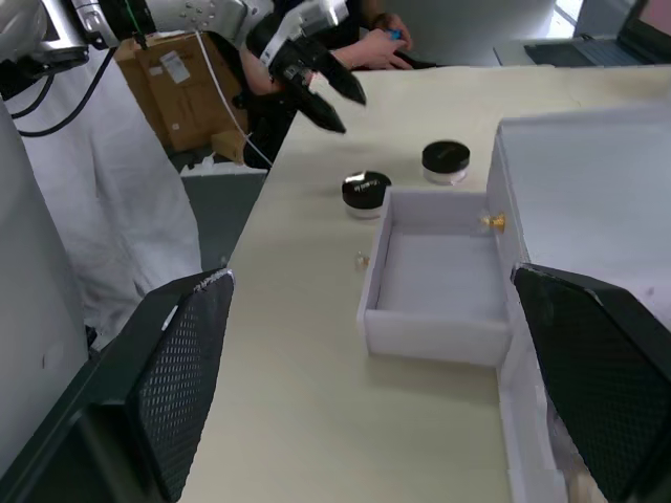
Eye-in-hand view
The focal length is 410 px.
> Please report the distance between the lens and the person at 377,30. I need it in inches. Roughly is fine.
roughly 36 in
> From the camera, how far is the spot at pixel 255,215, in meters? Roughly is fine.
roughly 0.46 m
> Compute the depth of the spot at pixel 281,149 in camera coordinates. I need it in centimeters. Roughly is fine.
roughly 55 cm
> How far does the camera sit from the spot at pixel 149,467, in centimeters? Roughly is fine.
roughly 6 cm
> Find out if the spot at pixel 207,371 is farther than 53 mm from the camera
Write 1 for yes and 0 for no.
1
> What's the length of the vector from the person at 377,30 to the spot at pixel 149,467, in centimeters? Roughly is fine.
roughly 101 cm
